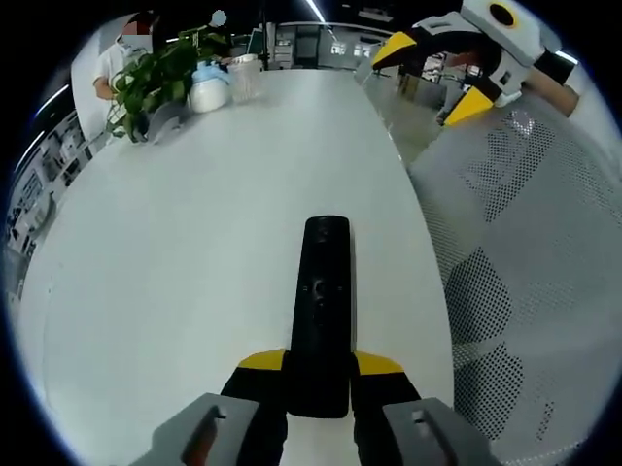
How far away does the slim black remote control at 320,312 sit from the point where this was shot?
around 12.6 cm

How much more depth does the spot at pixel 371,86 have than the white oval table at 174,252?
around 308.6 cm

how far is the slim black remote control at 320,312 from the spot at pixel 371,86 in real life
around 482.3 cm

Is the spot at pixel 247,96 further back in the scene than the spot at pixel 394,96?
nope

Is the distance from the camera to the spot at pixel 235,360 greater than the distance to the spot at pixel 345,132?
nope

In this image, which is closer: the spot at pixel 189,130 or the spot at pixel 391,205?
the spot at pixel 391,205

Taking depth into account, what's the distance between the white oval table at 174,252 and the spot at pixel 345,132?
around 30.7 cm

